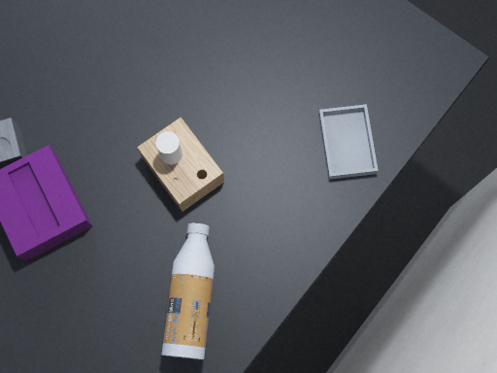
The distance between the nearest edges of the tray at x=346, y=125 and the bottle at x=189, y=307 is 18.7 centimeters.
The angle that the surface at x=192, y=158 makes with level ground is 0 deg.
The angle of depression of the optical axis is 75 deg.
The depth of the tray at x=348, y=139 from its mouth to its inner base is 1.3 centimeters.
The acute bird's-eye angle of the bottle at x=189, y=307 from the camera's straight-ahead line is 6 deg.
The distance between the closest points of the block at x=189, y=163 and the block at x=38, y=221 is 10.8 centimeters.
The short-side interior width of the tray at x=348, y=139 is 6.1 centimeters.
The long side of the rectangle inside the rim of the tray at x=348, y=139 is 9.4 centimeters.
